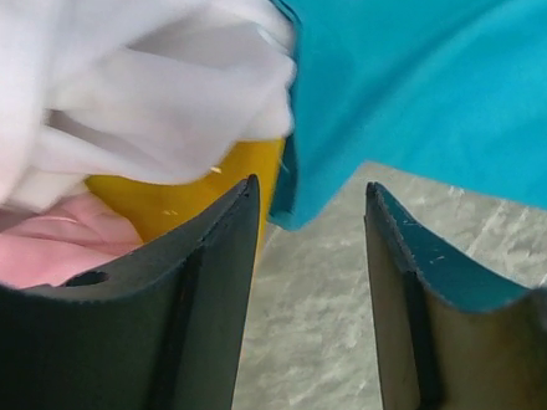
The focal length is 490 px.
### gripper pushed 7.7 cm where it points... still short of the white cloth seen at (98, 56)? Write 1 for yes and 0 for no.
0

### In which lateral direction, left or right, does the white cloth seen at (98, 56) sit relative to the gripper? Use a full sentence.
Measured against the claw, the white cloth seen at (98, 56) lies left.

